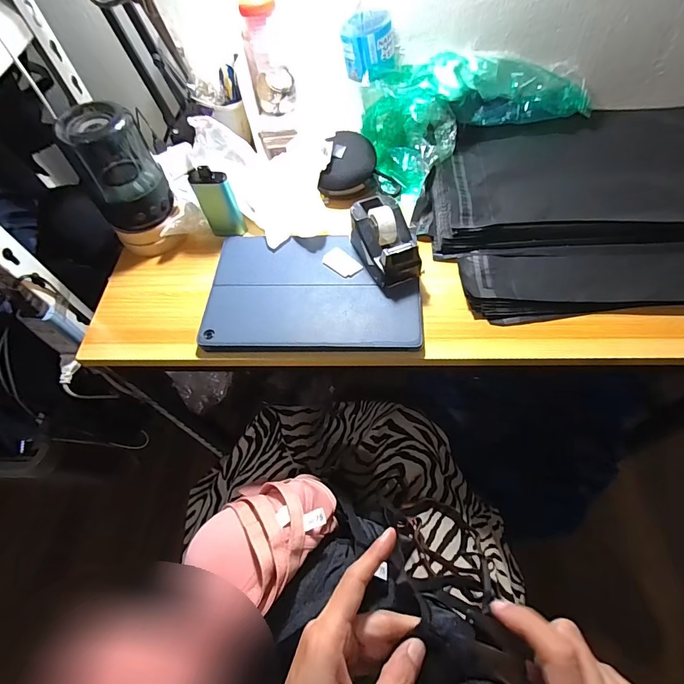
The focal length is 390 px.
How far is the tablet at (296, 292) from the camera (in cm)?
44.1
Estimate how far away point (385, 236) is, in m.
0.410
